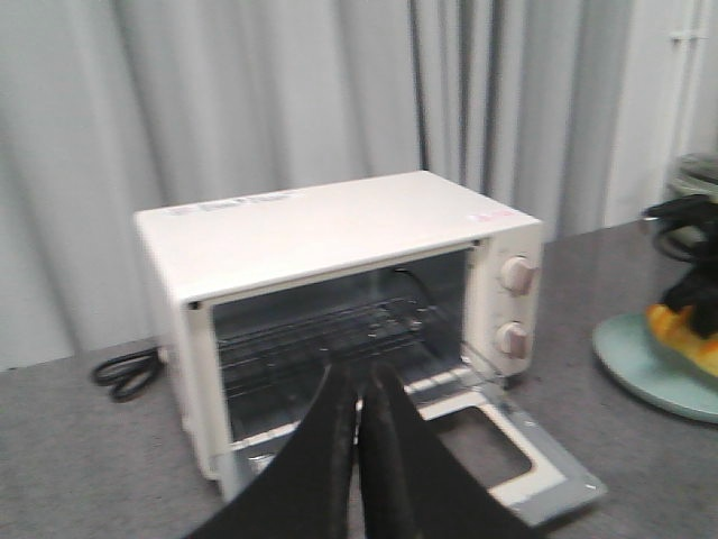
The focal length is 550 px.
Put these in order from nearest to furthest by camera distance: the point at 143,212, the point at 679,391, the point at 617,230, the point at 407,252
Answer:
the point at 407,252, the point at 143,212, the point at 679,391, the point at 617,230

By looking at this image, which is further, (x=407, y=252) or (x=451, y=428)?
(x=451, y=428)

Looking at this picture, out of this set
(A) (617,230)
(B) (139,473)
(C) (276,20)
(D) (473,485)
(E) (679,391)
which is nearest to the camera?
(D) (473,485)

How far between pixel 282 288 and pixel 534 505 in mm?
263

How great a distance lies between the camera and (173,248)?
0.474m

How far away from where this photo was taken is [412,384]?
1.849 feet

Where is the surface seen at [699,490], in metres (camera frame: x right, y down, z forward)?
(0.300, 0.214, 0.491)

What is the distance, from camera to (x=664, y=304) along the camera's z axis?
594 millimetres

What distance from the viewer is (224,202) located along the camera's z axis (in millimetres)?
582

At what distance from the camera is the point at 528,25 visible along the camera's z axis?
841 mm

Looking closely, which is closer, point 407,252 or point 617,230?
point 407,252

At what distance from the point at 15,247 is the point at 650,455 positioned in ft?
2.255

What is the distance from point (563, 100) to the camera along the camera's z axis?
907 millimetres

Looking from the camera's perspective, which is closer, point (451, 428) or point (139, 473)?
point (139, 473)

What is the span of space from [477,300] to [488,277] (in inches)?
1.22

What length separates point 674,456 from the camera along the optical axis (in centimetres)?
52.7

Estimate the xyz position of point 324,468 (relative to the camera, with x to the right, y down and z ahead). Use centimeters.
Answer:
(-0.5, 3.0, 7.4)

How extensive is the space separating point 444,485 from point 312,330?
1.987 ft

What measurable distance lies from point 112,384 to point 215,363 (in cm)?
25.5

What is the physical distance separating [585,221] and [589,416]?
56.4 cm

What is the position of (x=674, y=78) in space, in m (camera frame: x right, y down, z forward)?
(0.567, -0.304, 1.005)

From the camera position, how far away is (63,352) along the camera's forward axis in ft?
2.222

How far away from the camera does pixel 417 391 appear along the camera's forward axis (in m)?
0.553
